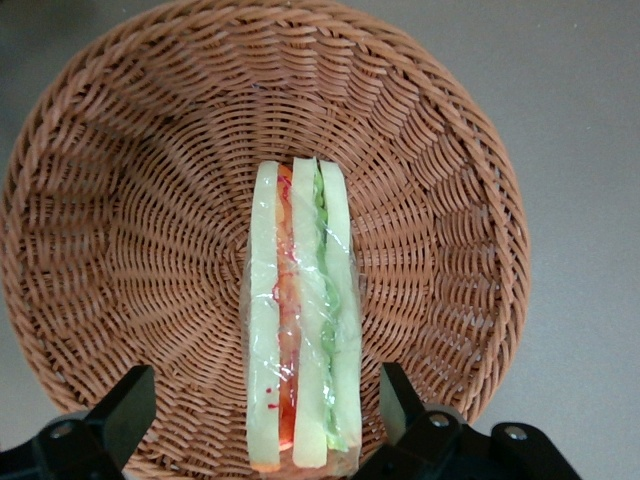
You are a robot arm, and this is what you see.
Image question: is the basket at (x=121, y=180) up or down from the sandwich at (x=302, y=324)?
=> up
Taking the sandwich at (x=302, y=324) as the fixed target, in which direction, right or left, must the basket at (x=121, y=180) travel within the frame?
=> right
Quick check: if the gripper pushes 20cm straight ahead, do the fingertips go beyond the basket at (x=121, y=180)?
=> Yes
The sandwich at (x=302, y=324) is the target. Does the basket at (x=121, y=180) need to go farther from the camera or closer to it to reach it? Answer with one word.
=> closer
